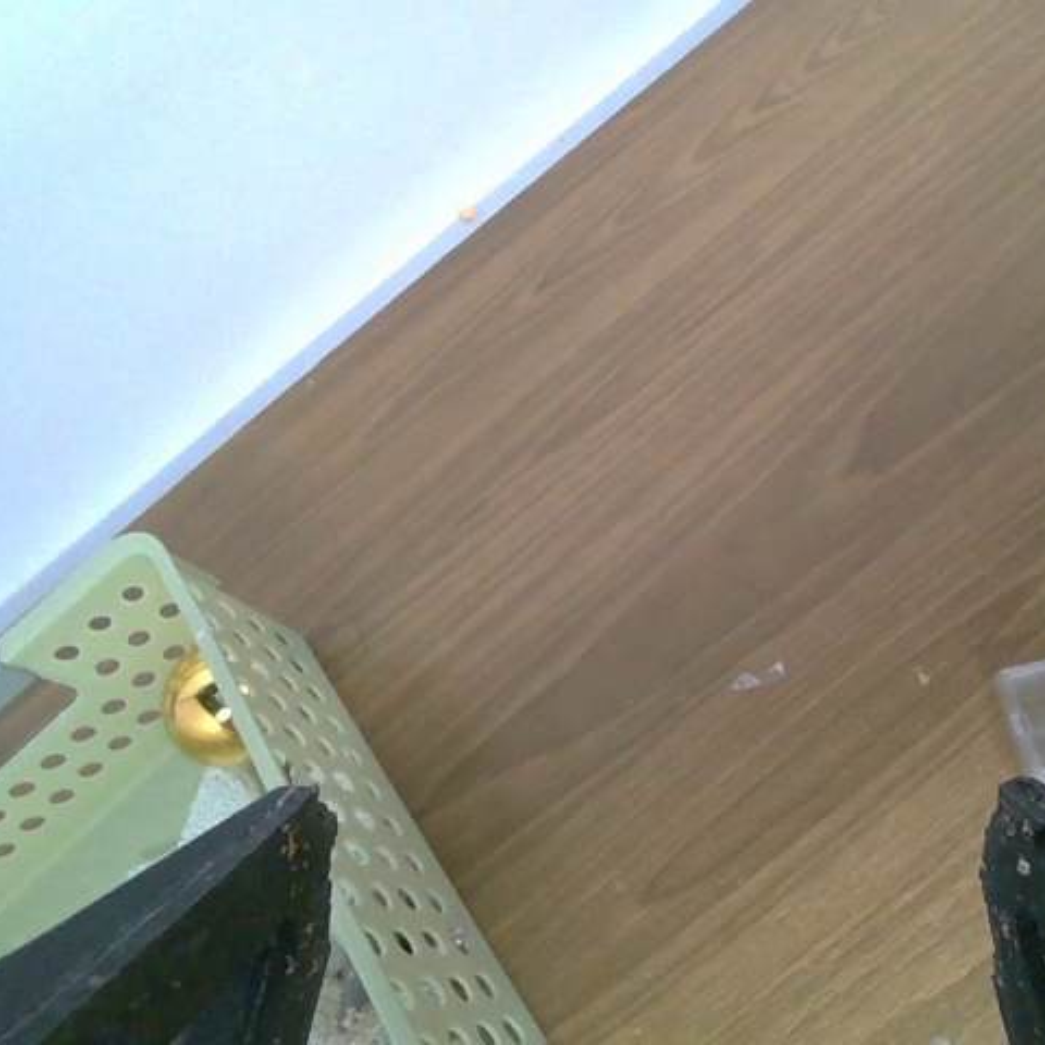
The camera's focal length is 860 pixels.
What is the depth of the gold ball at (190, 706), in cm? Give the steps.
Real size: about 3.7 cm
Opposite edges: (173, 671), (220, 764)
Size in pixels = sqrt((220 - 173)^2 + (764 - 671)^2) = 104 px
Depth = focal length * real size / size in pixels = 860 * 3.7 / 104 = 30.6 cm
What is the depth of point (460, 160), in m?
0.428
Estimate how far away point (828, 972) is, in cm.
24.1
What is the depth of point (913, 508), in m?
0.288
